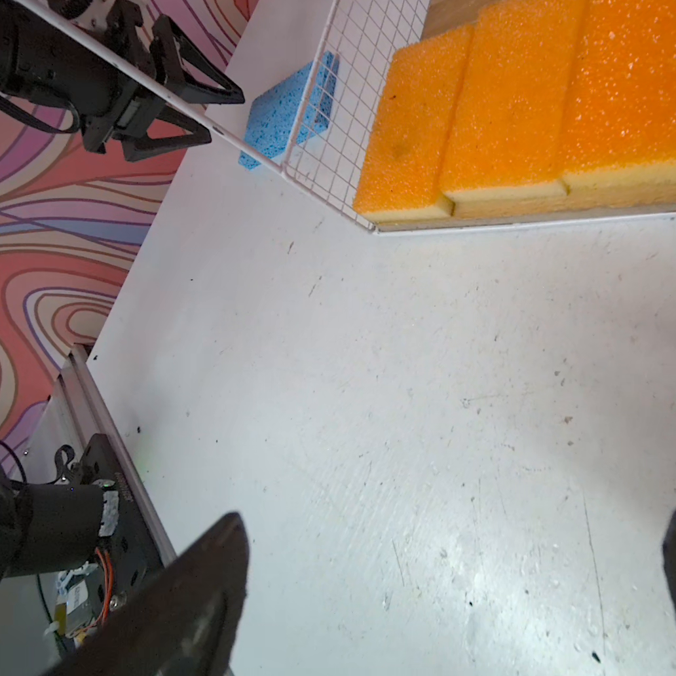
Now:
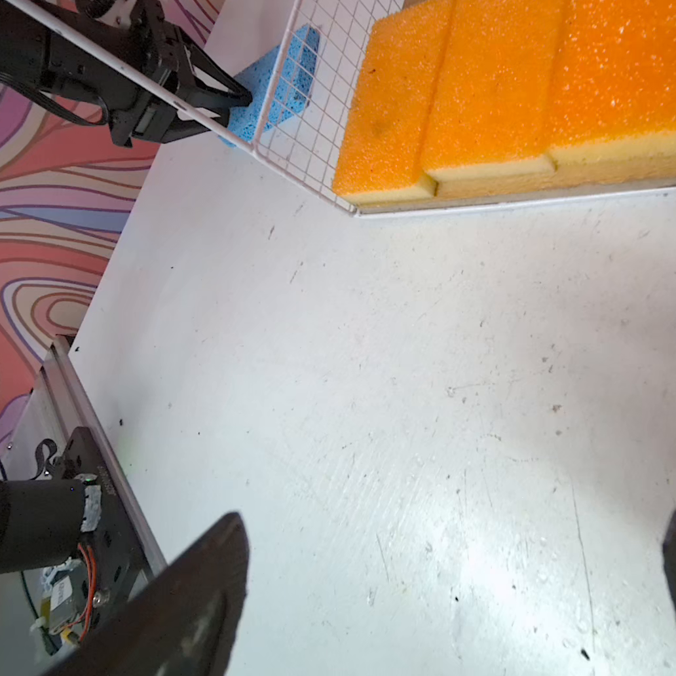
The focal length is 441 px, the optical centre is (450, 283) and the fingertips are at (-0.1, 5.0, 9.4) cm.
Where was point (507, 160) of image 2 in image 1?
[522, 184]
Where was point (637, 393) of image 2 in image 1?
[645, 405]
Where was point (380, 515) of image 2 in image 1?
[396, 522]
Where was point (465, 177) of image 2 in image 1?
[481, 199]
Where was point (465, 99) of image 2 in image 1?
[482, 126]
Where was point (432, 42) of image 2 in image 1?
[451, 72]
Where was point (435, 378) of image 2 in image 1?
[450, 390]
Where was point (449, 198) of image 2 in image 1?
[465, 218]
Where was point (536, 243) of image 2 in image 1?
[549, 262]
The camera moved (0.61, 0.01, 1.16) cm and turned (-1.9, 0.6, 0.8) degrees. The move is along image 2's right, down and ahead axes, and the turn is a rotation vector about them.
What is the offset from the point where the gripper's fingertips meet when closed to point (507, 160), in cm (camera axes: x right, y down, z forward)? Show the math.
Match in image 1: (522, 184)
Lens distortion: small
Corrected for the turn = (522, 184) rotated by (1.9, -0.6, -0.8) degrees = (516, 168)
Shift in x = 516 - 507 = 9 px, too small to triangulate
Depth: about 20.5 cm
Right of the camera: about 2.7 cm
Down from the camera: about -5.4 cm
From the fingertips = (right, down, depth) - fingertips = (2.7, -5.4, 20.5) - (-0.1, 5.0, 9.4) = (2.8, -10.4, 11.1) cm
Would closing now pinch that exact spot? no
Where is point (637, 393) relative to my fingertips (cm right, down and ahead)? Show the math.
Match in image 1: (645, 405)
Lens distortion: small
Corrected for the turn = (645, 405) rotated by (1.9, -0.6, -0.8) degrees = (639, 386)
Shift in y = 386 - 393 = -7 px, too small to triangulate
Depth: about 17.4 cm
Right of the camera: about 7.4 cm
Down from the camera: about 4.1 cm
From the fingertips = (right, down, depth) - fingertips = (7.4, 4.1, 17.4) - (-0.1, 5.0, 9.4) = (7.5, -0.9, 8.0) cm
Would closing now pinch that exact spot? no
